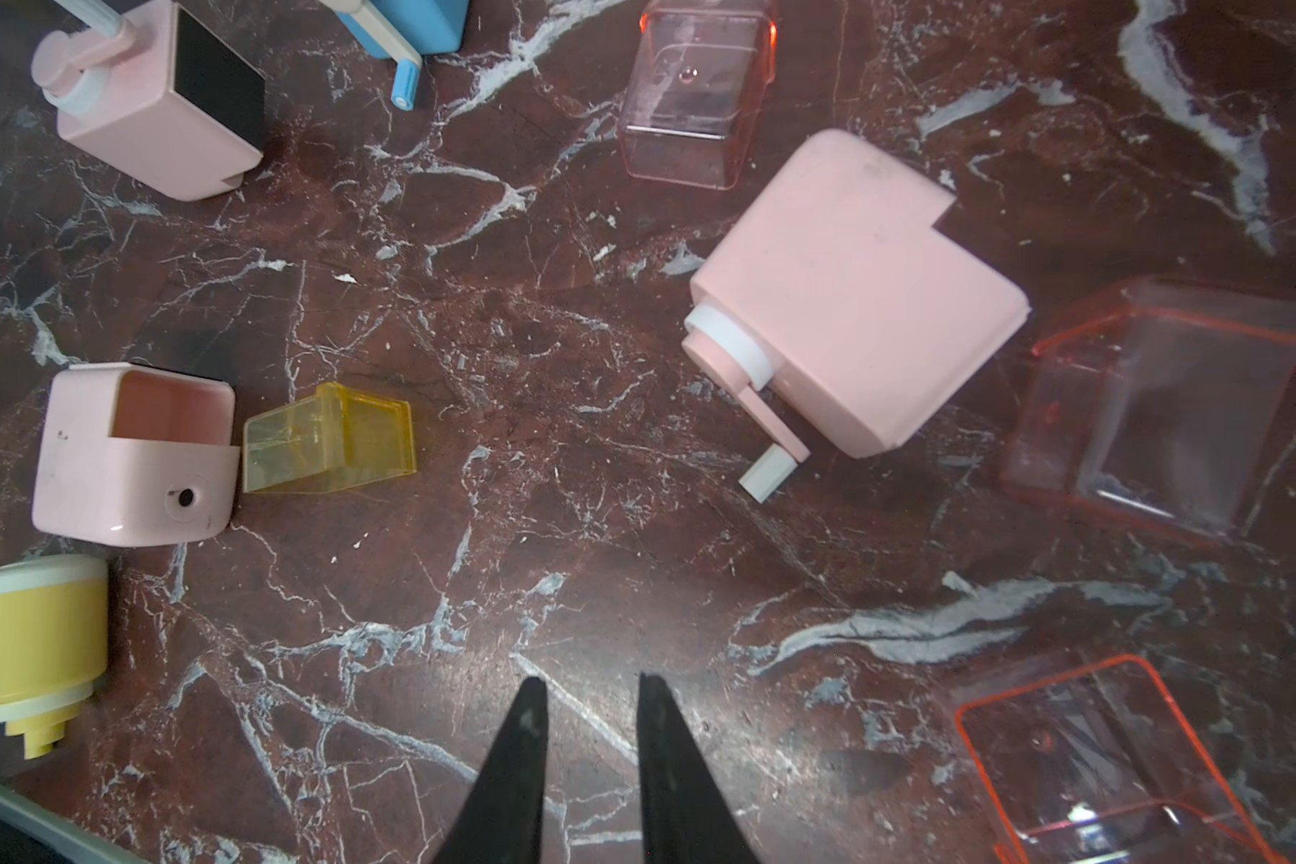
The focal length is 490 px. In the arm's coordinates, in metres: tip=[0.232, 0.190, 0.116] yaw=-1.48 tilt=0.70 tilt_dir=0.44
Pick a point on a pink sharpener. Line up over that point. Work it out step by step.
Pink sharpener: pixel (849, 310)
Going straight down, the gripper lands at: (665, 610)
Gap right in the image: about 0.062 m
Gap up in the image: about 0.088 m
Image right, in the arm's axes = (cos(yaw), sin(yaw)) = (cos(-1.48), sin(-1.48)) = (0.091, -0.996)
Image up, in the arm's axes = (-sin(yaw), cos(yaw)) = (0.996, 0.091)
Move = gap right * image right + gap up * image up = 0.062 * (0.091, -0.996) + 0.088 * (0.996, 0.091) = (0.093, -0.054) m
Goal = tip + move = (0.232, 0.190) + (0.093, -0.054) = (0.325, 0.136) m
Length of the move = sqrt(0.093^2 + (-0.054)^2) = 0.108 m
Already lined up (within 0.02 m)? 0.108 >= 0.02, so no
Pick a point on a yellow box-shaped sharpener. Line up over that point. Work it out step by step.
Yellow box-shaped sharpener: pixel (333, 442)
Going straight down, the gripper lands at: (665, 610)
Gap right in the image: about -0.123 m
Gap up in the image: about 0.060 m
Image right, in the arm's axes = (cos(yaw), sin(yaw)) = (cos(-1.48), sin(-1.48)) = (0.091, -0.996)
Image up, in the arm's axes = (-sin(yaw), cos(yaw)) = (0.996, 0.091)
Move = gap right * image right + gap up * image up = -0.123 * (0.091, -0.996) + 0.060 * (0.996, 0.091) = (0.049, 0.128) m
Goal = tip + move = (0.232, 0.190) + (0.049, 0.128) = (0.281, 0.318) m
Length of the move = sqrt(0.049^2 + 0.128^2) = 0.137 m
Already lined up (within 0.02 m)? 0.137 >= 0.02, so no
